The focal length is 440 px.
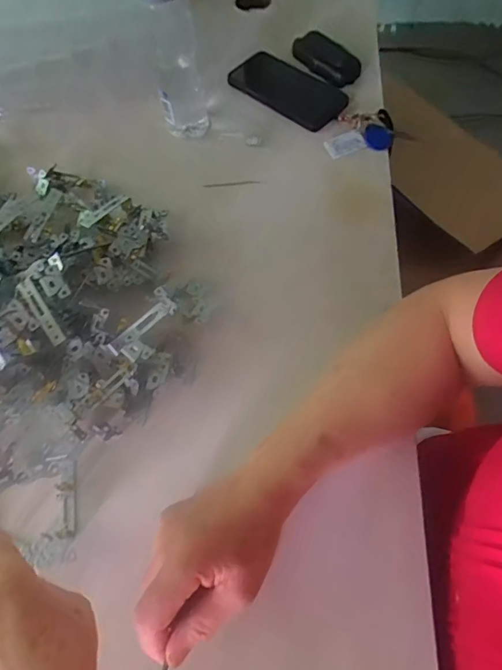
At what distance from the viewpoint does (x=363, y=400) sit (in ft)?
1.193

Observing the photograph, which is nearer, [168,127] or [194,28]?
[194,28]

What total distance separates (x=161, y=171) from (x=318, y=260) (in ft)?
0.764

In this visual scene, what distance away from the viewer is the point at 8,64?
1.937 ft

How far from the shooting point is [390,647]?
0.386 meters

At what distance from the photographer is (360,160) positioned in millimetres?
563

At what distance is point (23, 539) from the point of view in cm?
38.3

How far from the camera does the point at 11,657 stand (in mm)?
226

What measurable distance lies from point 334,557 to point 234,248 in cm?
36.4

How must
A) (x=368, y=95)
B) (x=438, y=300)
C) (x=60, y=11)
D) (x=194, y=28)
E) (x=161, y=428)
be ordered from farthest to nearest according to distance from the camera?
(x=368, y=95)
(x=60, y=11)
(x=194, y=28)
(x=161, y=428)
(x=438, y=300)

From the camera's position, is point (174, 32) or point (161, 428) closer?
point (161, 428)

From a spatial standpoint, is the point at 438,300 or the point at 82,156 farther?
the point at 82,156

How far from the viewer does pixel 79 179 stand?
0.554 m

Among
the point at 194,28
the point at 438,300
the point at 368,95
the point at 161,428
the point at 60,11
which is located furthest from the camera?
the point at 368,95

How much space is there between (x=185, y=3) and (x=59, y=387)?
16.60 inches

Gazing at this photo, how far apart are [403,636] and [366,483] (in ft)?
0.427

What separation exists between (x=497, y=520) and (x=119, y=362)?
0.335m

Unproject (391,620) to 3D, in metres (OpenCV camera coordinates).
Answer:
(0.126, 0.255, 0.394)

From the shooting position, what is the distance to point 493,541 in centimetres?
24.9

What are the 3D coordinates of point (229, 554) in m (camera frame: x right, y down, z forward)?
(-0.015, 0.151, 0.303)

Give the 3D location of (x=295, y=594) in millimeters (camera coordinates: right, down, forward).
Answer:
(41, 241, 409)

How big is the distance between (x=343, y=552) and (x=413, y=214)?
71.3cm

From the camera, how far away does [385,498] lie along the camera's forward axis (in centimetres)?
41.4
